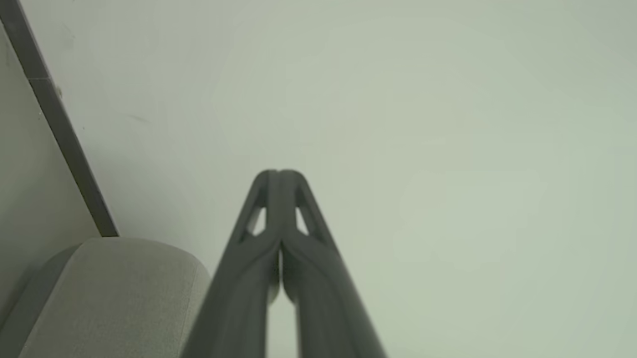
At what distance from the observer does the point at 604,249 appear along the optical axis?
1010 millimetres

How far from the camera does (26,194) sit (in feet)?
2.423

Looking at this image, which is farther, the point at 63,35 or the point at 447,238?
the point at 447,238

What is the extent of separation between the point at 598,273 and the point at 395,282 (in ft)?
1.667

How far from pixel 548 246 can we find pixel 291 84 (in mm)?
721

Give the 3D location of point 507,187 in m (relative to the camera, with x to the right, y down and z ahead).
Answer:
(0.399, 0.017, 0.892)

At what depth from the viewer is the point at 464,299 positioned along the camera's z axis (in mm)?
1082

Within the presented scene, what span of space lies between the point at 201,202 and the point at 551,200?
0.764 meters

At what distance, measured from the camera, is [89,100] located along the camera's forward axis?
0.732 metres

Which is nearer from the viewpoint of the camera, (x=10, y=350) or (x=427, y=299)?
(x=10, y=350)

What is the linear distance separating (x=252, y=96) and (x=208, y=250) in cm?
40.7

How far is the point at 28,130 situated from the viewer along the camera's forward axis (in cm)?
74.1

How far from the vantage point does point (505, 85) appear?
76.8cm

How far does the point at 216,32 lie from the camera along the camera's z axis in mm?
685

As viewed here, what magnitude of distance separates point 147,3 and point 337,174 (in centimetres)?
48.6

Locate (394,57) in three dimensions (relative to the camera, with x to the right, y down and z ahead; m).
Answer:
(0.136, -0.219, 0.731)

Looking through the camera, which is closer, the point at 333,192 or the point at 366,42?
the point at 366,42

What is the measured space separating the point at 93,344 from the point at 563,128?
930 millimetres

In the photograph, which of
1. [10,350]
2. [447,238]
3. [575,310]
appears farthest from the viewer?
[575,310]

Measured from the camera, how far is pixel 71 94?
0.722m

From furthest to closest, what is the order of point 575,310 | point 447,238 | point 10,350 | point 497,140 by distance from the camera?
1. point 575,310
2. point 447,238
3. point 497,140
4. point 10,350

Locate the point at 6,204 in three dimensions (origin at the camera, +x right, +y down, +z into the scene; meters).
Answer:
(-0.564, 0.049, 0.682)

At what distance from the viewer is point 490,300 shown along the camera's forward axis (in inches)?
42.91
